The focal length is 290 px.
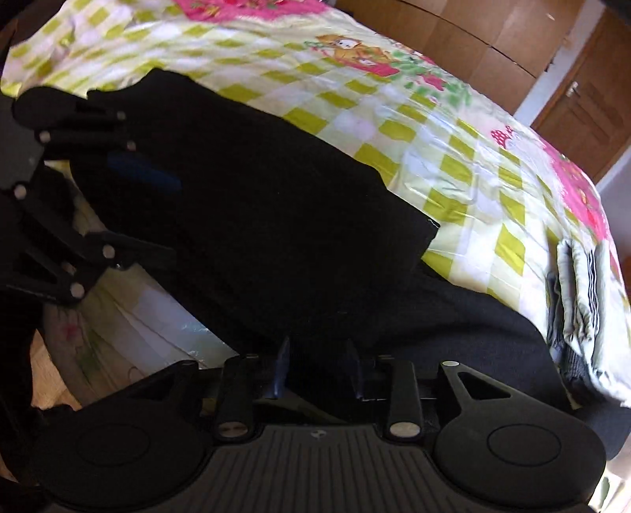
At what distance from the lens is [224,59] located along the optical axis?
406 millimetres

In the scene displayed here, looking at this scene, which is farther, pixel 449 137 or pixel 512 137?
pixel 512 137

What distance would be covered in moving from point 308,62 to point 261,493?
0.636m

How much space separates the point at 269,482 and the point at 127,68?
23.35 inches

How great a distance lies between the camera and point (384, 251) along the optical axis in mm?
226

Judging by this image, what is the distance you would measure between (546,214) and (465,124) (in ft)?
0.825

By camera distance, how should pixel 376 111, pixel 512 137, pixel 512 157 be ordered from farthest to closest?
pixel 512 137 > pixel 512 157 > pixel 376 111

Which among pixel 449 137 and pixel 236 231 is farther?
pixel 449 137

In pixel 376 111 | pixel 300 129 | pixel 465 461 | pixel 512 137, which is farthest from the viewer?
pixel 512 137

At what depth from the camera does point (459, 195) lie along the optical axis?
337 mm

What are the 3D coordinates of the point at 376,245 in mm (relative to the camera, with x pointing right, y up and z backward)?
(46, 22, -228)

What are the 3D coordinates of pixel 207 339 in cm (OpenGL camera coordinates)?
(-6.8, -4.1, -17.0)

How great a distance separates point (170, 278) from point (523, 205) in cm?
48.0

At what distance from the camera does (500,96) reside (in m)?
1.513

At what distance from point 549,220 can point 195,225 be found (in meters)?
0.525

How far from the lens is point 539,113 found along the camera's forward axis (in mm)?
1677

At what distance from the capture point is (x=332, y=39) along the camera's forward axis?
65.2cm

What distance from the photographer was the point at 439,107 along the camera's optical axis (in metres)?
0.507

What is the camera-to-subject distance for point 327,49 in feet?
1.865

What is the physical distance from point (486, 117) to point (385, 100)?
1.201 ft

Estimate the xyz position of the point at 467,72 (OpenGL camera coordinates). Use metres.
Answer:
(1.059, 1.429, -1.516)

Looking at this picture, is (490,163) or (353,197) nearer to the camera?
(353,197)

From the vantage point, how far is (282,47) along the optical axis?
508 mm
